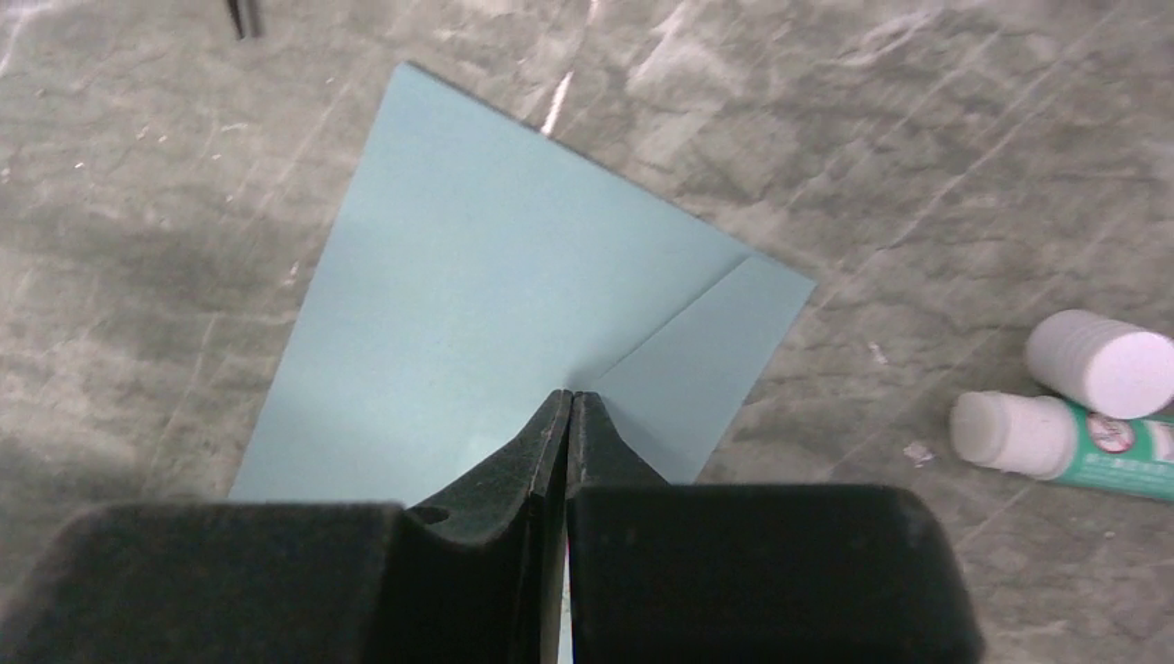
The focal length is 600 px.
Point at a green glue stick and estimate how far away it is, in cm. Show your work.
Position in the image: (1037, 436)
Endpoints: (1057, 482), (1071, 403)
Apparent size = sqrt((1071 - 1057)**2 + (482 - 403)**2) = 80 px
Real size ~ 1.8 cm
Depth = focal length * real size / apparent size = 600 * 1.8 / 80 = 13.5 cm
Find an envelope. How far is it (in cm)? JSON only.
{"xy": [515, 282], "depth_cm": 14.8}
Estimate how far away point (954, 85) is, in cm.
13.3
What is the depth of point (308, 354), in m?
0.16
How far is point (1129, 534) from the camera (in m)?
0.16
